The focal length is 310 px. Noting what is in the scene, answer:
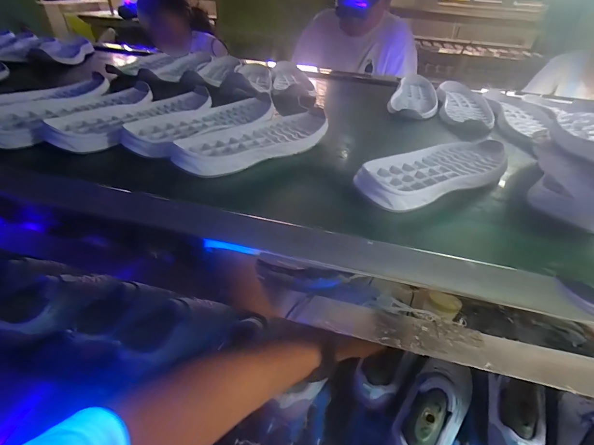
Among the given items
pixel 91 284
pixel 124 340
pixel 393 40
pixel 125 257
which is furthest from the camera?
pixel 393 40

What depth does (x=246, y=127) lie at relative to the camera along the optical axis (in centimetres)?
45.4

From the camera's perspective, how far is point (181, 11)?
3.874 ft

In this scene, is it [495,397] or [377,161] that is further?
[495,397]

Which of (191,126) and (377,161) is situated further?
(191,126)

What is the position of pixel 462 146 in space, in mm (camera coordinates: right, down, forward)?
(246, -114, 459)

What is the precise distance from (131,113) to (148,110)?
0.03m

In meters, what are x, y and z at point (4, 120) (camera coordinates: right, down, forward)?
(-0.377, -0.131, 0.398)

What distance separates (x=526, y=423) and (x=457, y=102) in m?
0.56

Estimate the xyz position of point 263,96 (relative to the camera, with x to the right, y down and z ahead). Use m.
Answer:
(-0.058, -0.217, 0.532)

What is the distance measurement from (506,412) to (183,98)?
717 mm

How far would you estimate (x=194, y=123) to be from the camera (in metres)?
0.46

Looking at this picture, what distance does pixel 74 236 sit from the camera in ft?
2.92

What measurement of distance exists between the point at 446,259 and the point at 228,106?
0.48 meters

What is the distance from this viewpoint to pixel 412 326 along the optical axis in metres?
0.59

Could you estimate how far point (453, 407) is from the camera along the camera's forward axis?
0.44 m

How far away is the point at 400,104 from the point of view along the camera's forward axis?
2.005 ft

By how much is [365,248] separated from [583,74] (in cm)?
109.5

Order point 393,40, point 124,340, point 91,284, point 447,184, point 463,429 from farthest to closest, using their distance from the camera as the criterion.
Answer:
1. point 393,40
2. point 91,284
3. point 124,340
4. point 463,429
5. point 447,184

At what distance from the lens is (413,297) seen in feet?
2.33

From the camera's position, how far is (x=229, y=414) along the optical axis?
1.021ft

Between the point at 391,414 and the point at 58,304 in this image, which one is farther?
the point at 58,304

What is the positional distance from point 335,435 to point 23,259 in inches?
26.77
